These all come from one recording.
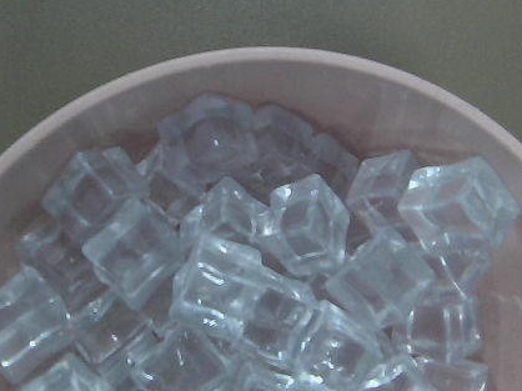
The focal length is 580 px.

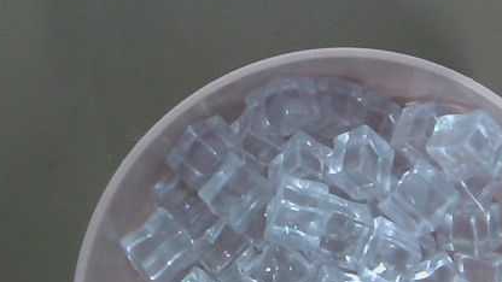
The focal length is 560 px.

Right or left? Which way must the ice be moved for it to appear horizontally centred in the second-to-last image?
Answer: right
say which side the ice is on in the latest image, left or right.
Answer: left
